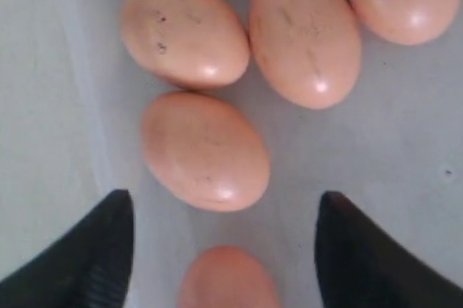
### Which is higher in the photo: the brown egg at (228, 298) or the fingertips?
The fingertips.

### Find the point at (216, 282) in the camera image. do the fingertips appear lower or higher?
Higher.

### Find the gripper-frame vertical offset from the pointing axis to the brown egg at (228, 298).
Down: 6.1 centimetres.

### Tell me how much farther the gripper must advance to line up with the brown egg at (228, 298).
4.2 centimetres.

